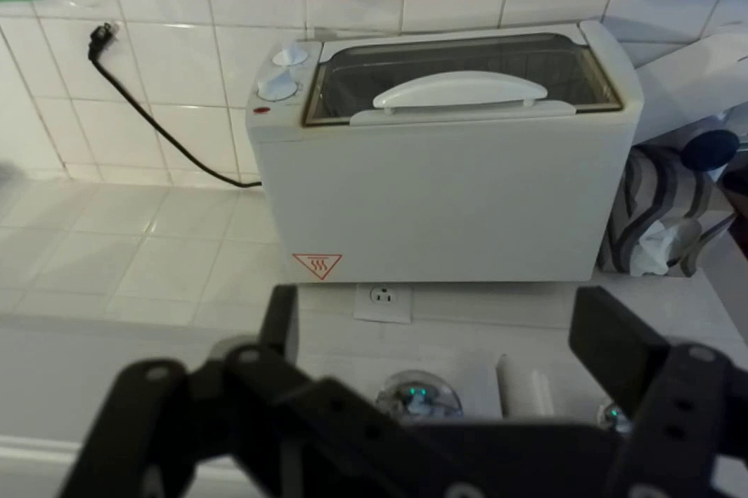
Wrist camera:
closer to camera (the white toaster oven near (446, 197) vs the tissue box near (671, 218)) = The white toaster oven
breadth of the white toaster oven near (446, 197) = 346 millimetres
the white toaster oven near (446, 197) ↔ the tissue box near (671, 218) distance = 297 millimetres
